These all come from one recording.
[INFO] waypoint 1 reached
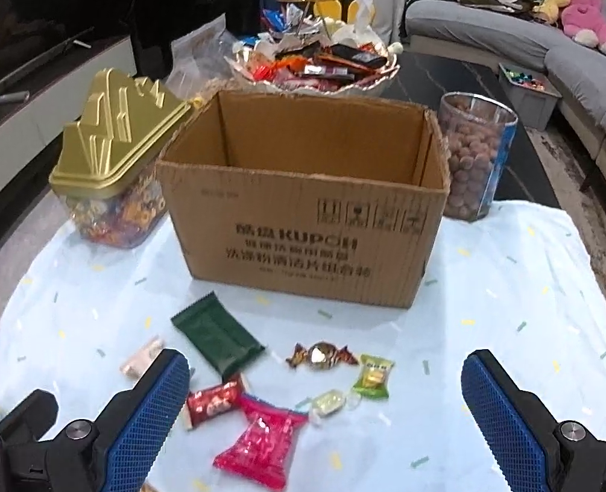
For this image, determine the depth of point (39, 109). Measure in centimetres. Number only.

105.1

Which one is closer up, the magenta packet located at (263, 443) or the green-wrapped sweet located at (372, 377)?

magenta packet

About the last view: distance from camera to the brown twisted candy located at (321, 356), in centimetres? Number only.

31.4

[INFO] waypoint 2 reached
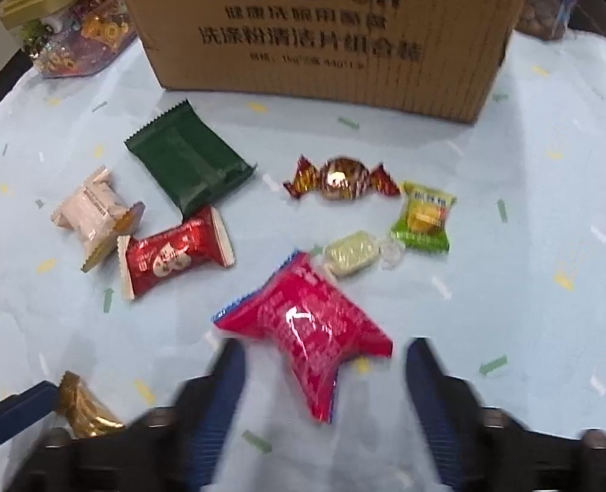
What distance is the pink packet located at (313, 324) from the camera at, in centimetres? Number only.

15.7

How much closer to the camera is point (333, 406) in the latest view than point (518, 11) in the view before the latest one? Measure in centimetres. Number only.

139.8

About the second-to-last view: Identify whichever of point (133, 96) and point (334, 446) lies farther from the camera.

point (133, 96)

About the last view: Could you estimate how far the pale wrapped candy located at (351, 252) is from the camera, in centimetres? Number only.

18.4

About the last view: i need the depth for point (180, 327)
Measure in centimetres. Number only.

18.4

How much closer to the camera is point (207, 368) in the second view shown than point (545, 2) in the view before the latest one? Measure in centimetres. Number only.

144.7

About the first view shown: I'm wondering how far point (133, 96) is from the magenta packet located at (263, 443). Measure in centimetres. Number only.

39.8

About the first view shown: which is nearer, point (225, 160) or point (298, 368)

point (298, 368)

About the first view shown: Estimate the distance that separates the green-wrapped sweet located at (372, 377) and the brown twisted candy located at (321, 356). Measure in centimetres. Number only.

4.8

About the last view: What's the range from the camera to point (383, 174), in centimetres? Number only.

19.6

